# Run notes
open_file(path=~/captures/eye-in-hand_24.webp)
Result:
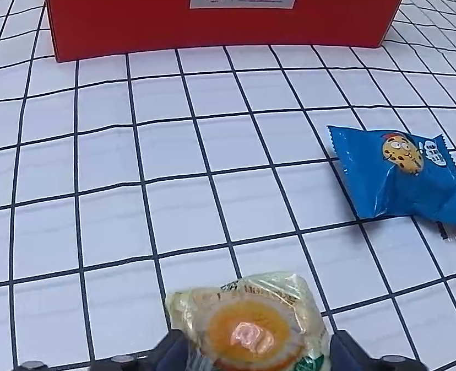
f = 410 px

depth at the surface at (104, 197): 8.4 inches
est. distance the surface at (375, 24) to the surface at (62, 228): 11.4 inches
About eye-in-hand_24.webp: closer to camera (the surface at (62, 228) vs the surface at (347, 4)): the surface at (62, 228)
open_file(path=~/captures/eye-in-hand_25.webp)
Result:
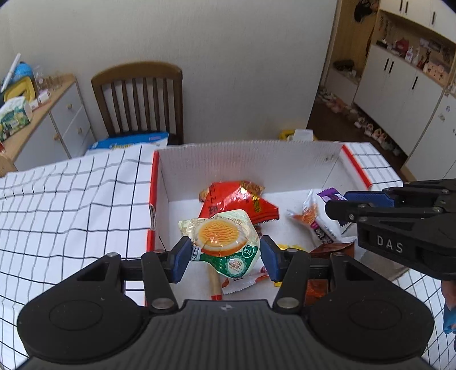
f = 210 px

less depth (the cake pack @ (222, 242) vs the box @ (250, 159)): the cake pack
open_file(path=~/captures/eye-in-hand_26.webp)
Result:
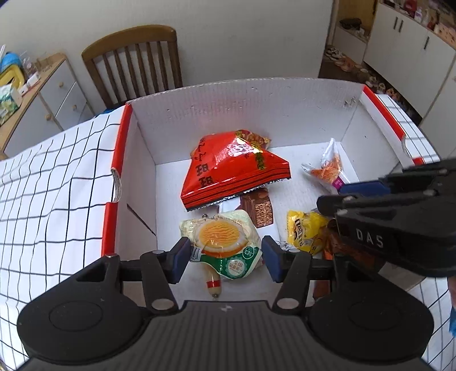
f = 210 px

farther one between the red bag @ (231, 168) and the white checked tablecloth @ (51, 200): the white checked tablecloth
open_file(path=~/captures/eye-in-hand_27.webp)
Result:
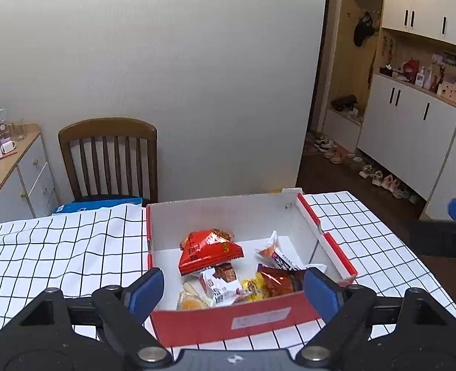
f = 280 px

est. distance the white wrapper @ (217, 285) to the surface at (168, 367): 14.1 inches
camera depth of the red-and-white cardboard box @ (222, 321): 12.0 inches
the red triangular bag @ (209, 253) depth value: 16.7 inches
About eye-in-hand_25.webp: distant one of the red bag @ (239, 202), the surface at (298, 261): the red bag @ (239, 202)
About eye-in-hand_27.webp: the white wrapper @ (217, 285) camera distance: 15.6 inches
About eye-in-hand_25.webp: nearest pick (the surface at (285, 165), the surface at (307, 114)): the surface at (285, 165)
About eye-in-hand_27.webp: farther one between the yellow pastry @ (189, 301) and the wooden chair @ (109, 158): the wooden chair
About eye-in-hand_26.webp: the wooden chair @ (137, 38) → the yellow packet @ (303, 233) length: 34.5 inches
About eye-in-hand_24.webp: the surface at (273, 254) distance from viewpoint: 7.9 inches
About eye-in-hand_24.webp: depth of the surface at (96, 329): 6.6 inches
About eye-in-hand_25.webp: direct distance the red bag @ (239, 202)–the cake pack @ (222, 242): 4.6 inches
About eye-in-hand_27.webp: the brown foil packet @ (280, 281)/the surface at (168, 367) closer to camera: the surface at (168, 367)
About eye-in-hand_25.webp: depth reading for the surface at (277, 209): 10.1 inches
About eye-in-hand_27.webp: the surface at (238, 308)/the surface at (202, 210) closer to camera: the surface at (238, 308)
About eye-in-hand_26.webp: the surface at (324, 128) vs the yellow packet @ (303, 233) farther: the surface at (324, 128)
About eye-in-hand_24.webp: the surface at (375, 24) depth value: 12.5 inches
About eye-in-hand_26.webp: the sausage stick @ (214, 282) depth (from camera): 7.1 inches
